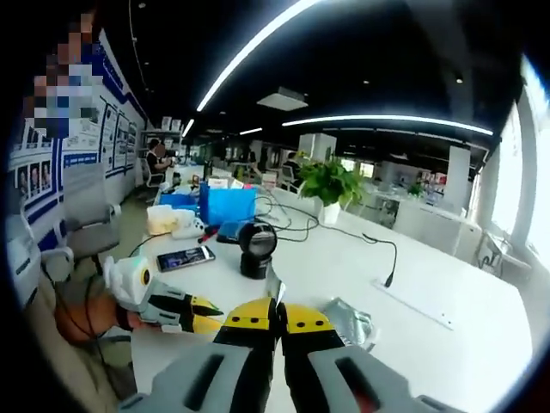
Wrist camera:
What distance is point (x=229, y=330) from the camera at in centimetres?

It's 6.7 centimeters away.

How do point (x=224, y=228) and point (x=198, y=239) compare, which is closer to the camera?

Point (x=198, y=239).

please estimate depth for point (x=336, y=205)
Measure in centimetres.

I'd say 89.6 centimeters.

